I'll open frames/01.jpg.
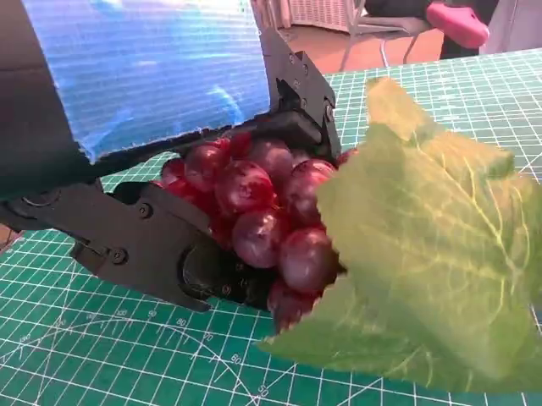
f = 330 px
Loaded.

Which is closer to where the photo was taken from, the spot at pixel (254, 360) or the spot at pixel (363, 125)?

The spot at pixel (254, 360).

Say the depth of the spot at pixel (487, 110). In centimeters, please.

~21.7 cm.

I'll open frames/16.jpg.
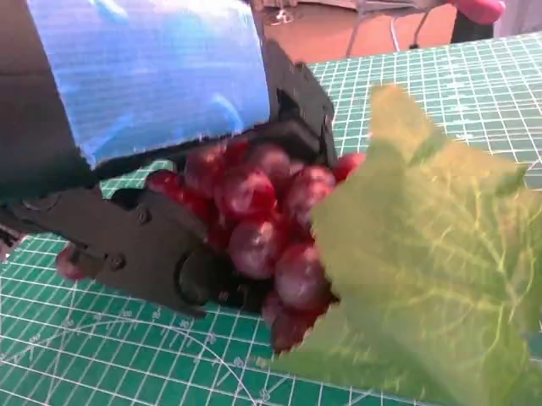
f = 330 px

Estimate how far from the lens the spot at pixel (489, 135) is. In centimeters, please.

~18.5 cm.

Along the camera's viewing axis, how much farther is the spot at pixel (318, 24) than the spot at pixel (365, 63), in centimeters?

~242.4 cm.

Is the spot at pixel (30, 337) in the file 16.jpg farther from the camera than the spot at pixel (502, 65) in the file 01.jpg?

No.

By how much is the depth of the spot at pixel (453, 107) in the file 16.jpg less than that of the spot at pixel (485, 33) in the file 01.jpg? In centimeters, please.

110.9 cm.

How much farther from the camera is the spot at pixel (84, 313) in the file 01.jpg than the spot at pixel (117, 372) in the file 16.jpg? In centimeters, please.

2.3 cm.

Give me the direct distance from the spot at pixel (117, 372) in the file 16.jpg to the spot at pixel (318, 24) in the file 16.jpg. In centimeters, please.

~305.1 cm.

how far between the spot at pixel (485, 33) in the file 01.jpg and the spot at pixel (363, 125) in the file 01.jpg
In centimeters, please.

~149.6 cm.

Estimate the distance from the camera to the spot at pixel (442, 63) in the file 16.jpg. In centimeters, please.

~26.1 cm.

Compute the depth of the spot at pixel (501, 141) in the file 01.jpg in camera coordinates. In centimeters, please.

~18.9 cm.

